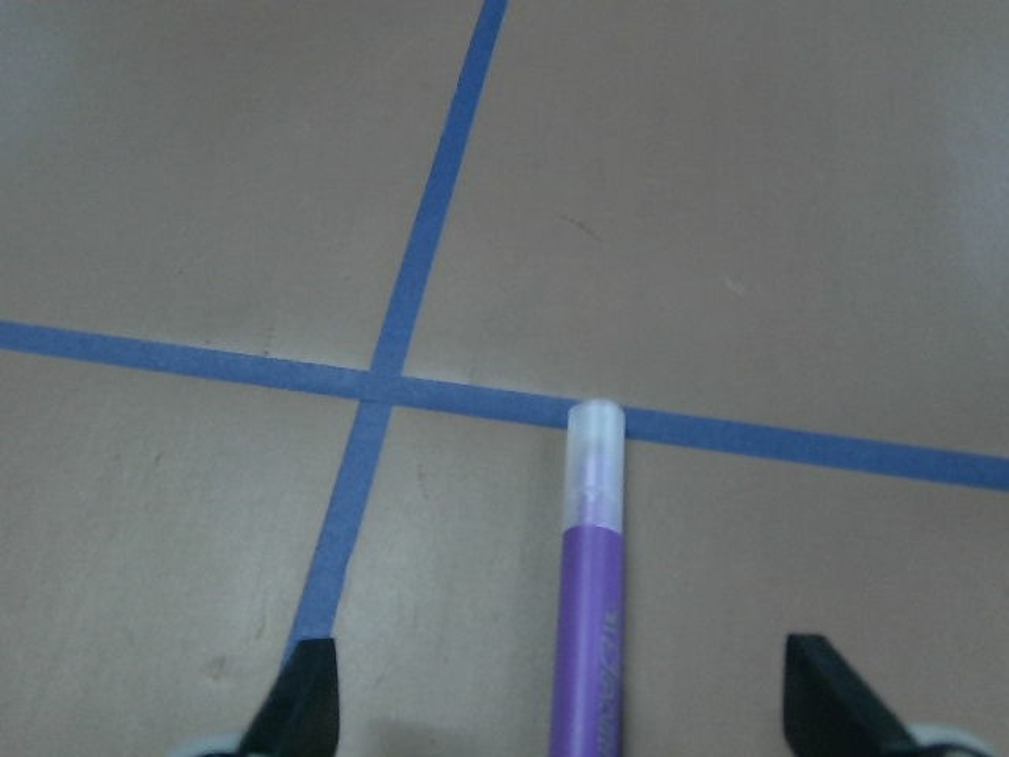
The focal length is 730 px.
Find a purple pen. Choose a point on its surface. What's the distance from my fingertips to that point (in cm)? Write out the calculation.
Where the fingertips would meet: pixel (564, 643), depth ≈ 16.0 cm
Purple pen: pixel (590, 615), depth ≈ 17.1 cm
Forward = object depth - fingertip depth = 17.1 - 16.0 = 1.1 cm
Right of the fingertips ≈ 0.7 cm
Down from the fingertips ≈ -0.3 cm
Distance = sqrt(forward^2 + right^2 + down^2) = sqrt(1.1^2 + 0.7^2 + (-0.3)^2) = 1.3 cm
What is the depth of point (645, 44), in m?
0.286
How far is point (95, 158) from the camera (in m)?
0.269
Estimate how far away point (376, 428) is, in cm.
20.9
